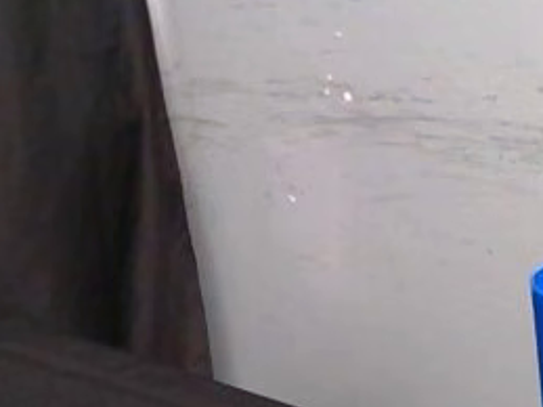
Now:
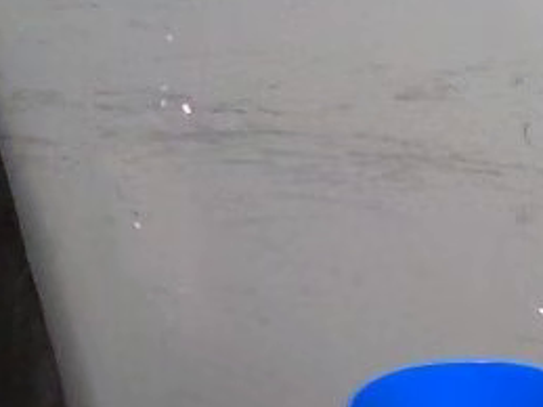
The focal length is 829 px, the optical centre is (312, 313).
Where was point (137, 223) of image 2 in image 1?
[292, 197]
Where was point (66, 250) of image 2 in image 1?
[223, 220]
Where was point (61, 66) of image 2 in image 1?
[237, 57]
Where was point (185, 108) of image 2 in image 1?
[346, 96]
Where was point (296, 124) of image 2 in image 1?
[446, 112]
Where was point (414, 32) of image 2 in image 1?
out of view
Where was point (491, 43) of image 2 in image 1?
out of view
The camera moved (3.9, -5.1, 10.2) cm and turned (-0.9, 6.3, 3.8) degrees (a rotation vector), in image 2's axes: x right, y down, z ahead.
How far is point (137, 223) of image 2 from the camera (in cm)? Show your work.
In image 1: (292, 197)
Lens distortion: small
With the camera's turn undone = (292, 197) rotated by (0.9, -6.3, -3.8) degrees = (192, 187)
Shift in x = 192 - 137 = 55 px
Pixels from centre = 192 - 312 = -120 px
Depth = (focal length * move right - pixels from centre * move ahead) / shift = (829 * 3.9 - (-120) * 10.2) / 55 = (3233.1 - (-1224)) / 55 = 4457.1 / 55 = 81.0 cm
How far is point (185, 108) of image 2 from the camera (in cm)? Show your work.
In image 1: (346, 96)
Lens distortion: small
With the camera's turn undone = (346, 96) rotated by (0.9, -6.3, -3.8) degrees = (240, 83)
Shift in x = 240 - 185 = 55 px
Pixels from centre = 240 - 312 = -72 px
Depth = (focal length * move right - pixels from centre * move ahead) / shift = (829 * 3.9 - (-72) * 10.2) / 55 = (3233.1 - (-734.4)) / 55 = 3967.5 / 55 = 72.1 cm
